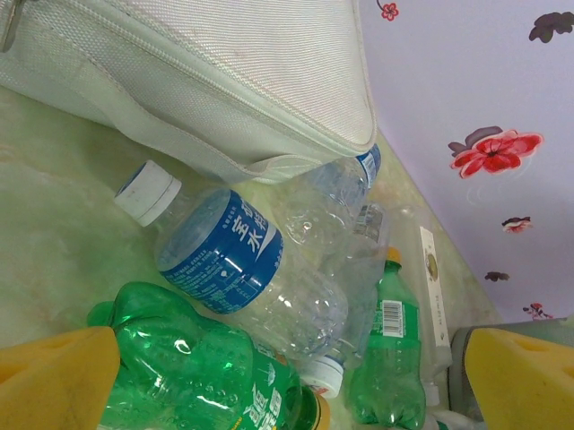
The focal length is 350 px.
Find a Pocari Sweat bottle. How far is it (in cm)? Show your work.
Location: (220, 251)
Edges: (198, 300), (265, 219)
Apparent size = √((265 − 198)² + (300 − 219)²) = 105 px
Physical size ≈ 5.8 cm
Depth = focal length × physical size ÷ apparent size = 350 × 5.8 ÷ 105 = 19.3 cm
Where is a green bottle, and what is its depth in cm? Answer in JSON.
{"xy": [194, 374], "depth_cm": 15.6}
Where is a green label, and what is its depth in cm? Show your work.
Location: (395, 322)
Edges: (394, 300), (394, 347)
Apparent size = 347 − 300 = 47 px
Physical size ≈ 3.9 cm
Depth = focal length × physical size ÷ apparent size = 350 × 3.9 ÷ 47 = 29.0 cm
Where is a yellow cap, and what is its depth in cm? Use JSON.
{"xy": [393, 254], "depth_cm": 35.5}
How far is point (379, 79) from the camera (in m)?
0.497
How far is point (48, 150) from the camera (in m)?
0.187
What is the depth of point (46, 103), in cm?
18.4
